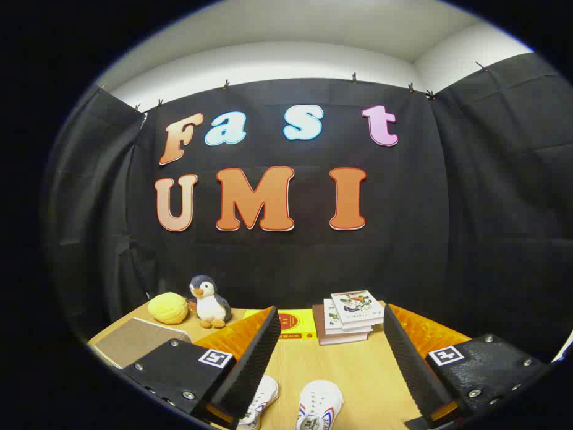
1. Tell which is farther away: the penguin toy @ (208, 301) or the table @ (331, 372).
the penguin toy
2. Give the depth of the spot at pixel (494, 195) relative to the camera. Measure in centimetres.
53.2 cm
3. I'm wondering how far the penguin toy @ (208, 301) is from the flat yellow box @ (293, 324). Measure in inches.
12.1 in
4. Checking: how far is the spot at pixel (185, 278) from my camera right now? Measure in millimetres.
911 mm
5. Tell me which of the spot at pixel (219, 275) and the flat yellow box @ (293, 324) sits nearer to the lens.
the flat yellow box @ (293, 324)
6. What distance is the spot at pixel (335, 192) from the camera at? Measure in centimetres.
86.0 cm
